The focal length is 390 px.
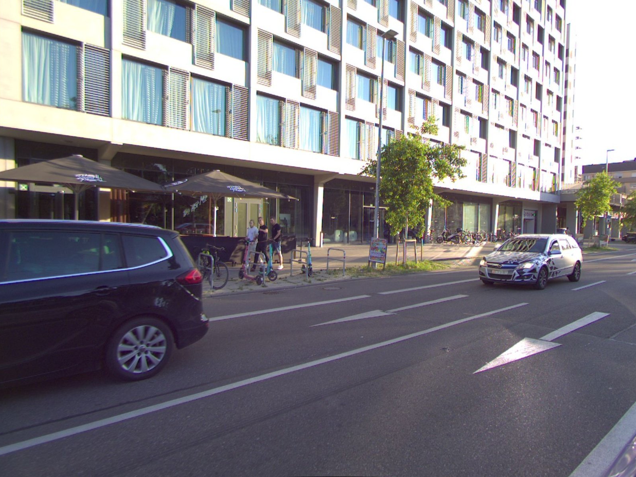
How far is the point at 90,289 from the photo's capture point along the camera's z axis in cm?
389

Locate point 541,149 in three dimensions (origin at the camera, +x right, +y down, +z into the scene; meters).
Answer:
(23.50, -8.97, 40.26)

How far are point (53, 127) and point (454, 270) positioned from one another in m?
15.2

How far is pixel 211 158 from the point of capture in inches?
740

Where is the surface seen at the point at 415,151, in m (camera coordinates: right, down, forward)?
(4.00, -3.39, 15.81)

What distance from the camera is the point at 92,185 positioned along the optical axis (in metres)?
14.0

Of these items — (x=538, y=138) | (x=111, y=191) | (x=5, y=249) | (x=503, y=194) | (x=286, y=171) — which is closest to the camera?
(x=5, y=249)

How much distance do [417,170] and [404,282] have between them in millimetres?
4459

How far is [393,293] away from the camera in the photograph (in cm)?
971

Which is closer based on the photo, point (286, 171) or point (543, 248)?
point (543, 248)

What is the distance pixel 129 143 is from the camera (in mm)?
15409

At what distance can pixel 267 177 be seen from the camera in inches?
863

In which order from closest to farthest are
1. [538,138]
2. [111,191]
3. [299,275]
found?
[299,275], [111,191], [538,138]

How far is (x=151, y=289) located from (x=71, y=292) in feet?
2.29

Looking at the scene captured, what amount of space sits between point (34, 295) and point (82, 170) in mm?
10196

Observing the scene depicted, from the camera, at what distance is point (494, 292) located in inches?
378

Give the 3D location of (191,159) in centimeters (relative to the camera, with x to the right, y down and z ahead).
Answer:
(-605, -364, 1924)

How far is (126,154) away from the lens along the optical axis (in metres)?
17.4

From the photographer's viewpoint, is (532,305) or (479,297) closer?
(532,305)

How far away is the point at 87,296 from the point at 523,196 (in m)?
43.1

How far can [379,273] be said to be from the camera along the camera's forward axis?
13.8 m

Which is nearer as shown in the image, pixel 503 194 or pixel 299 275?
pixel 299 275

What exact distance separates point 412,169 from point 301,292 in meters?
7.12
